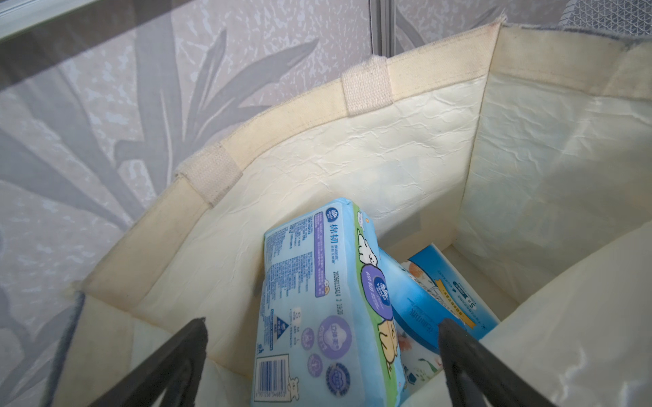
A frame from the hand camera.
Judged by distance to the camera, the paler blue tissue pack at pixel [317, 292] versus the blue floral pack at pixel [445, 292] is closer.
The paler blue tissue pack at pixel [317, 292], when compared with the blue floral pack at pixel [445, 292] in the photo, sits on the left.
